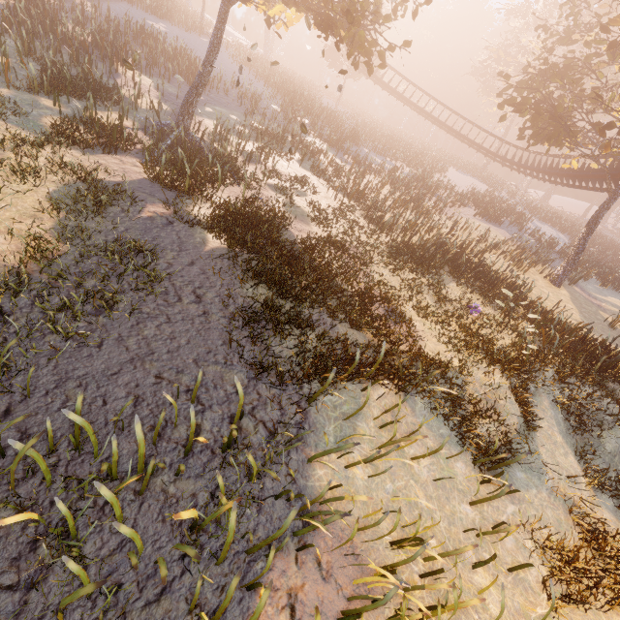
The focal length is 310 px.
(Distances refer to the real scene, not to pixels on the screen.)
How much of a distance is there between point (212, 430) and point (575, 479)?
9.65 meters

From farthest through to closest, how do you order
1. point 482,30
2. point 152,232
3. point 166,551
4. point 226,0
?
1. point 482,30
2. point 226,0
3. point 152,232
4. point 166,551

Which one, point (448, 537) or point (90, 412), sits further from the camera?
point (448, 537)

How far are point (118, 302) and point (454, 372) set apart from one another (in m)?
8.90

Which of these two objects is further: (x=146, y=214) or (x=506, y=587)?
(x=146, y=214)

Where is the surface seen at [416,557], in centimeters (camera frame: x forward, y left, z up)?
(476, -163, -380)

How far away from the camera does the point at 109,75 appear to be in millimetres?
15469

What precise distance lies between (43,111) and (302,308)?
12225mm

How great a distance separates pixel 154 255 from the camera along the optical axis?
8.03 m

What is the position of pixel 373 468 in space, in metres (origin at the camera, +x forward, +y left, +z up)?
(6.22, -1.27, -3.18)

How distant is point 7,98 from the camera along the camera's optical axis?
10.9 m

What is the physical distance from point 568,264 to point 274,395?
76.6 feet

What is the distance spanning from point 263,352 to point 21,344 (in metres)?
4.15

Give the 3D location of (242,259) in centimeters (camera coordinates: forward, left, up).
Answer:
(909, 198, 149)

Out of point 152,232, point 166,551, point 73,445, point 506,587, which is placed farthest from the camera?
point 152,232

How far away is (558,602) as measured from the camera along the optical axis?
19.7 feet

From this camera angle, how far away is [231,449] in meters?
5.04

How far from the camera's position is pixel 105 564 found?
3.53 metres

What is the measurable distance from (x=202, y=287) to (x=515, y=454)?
9.46 metres

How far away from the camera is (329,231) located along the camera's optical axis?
13477mm

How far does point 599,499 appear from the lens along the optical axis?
26.3 feet

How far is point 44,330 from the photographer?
5.40 m

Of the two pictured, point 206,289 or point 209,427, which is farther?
point 206,289
